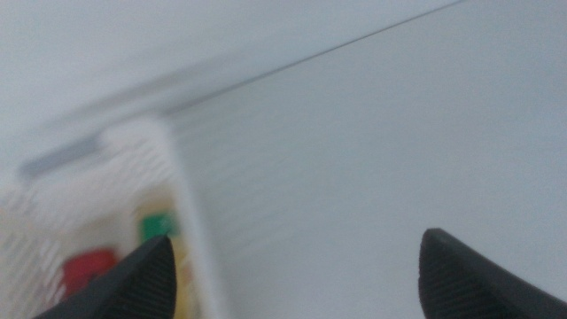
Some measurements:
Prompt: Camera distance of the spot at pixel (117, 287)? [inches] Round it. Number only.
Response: 3

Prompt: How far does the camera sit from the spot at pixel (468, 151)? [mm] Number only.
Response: 455

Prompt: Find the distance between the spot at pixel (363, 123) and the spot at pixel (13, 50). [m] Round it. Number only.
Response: 0.36

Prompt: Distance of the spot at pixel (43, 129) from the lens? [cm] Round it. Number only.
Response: 46

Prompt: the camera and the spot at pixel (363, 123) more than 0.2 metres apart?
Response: Yes.

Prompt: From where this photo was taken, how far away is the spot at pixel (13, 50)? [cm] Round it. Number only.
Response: 34

